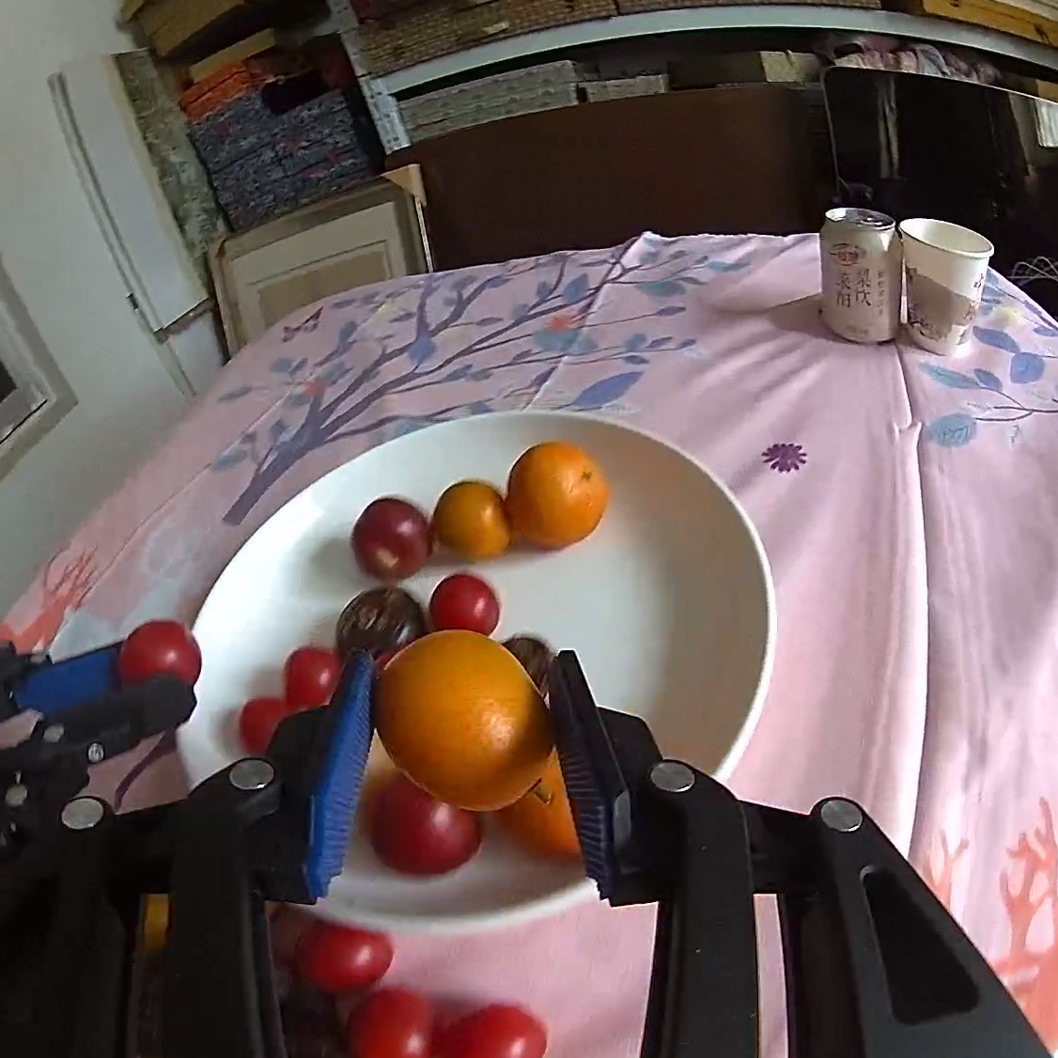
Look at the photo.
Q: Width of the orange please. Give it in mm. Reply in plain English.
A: About 33 millimeters, judging by the image.
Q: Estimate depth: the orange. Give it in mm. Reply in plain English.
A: It's 103 millimeters away.
